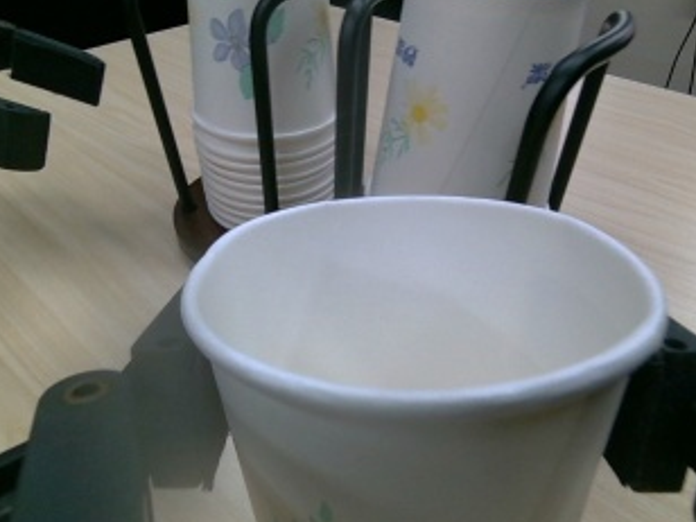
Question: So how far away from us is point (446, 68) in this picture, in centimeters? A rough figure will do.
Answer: 14 cm

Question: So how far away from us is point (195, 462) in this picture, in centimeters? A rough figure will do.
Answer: 8 cm

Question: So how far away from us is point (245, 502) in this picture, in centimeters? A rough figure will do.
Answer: 16 cm

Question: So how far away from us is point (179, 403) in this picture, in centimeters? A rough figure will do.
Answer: 7 cm

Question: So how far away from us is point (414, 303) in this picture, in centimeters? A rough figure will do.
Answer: 11 cm

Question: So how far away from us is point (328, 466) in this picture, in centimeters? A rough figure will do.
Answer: 6 cm

